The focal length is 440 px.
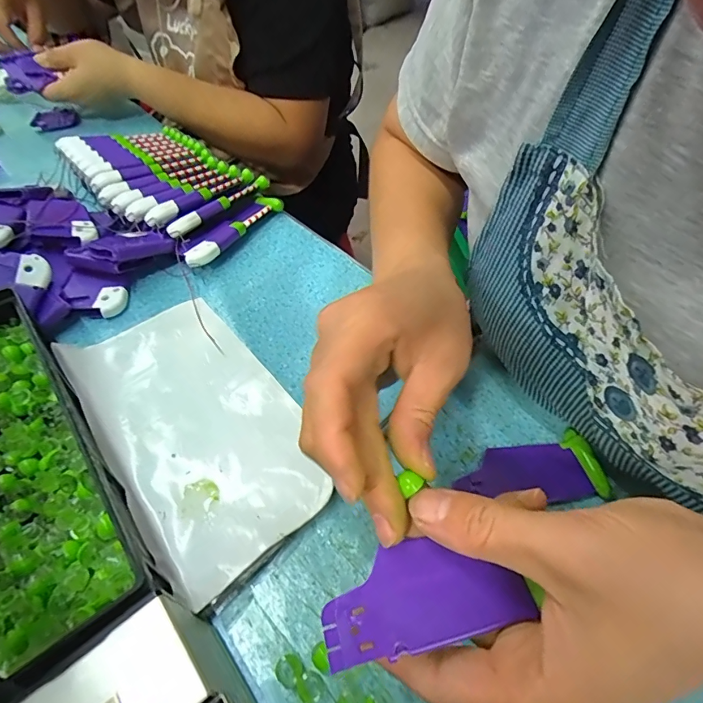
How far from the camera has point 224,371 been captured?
326 millimetres

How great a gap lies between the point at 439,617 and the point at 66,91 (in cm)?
70.4

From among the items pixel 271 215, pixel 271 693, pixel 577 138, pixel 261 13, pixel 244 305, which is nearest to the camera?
pixel 577 138

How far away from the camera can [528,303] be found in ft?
0.772

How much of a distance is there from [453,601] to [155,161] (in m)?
0.467

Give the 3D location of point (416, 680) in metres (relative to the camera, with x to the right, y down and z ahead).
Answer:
(0.023, 0.119, 0.161)

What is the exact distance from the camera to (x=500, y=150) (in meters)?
0.233

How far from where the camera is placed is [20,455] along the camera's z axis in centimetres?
27.2

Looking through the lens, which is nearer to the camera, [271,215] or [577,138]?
[577,138]

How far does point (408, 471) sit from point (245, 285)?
0.260 metres

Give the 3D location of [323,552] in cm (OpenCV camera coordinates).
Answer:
(-1.6, 11.2, 24.7)

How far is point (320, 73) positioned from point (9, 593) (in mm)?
667

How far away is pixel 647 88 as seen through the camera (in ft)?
0.531

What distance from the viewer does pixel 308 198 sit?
34.03 inches

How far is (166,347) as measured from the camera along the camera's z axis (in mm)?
342

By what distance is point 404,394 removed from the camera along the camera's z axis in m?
0.194

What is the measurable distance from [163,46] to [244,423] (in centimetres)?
70.1

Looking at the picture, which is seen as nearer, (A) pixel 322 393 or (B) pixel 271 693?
(A) pixel 322 393

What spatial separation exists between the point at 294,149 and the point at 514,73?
498 mm

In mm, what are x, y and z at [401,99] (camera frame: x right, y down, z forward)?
(36, -182, 322)

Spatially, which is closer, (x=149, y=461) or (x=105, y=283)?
(x=149, y=461)

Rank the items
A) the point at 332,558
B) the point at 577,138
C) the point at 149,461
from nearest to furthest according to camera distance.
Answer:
the point at 577,138 < the point at 332,558 < the point at 149,461

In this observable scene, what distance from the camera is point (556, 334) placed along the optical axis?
0.228 meters
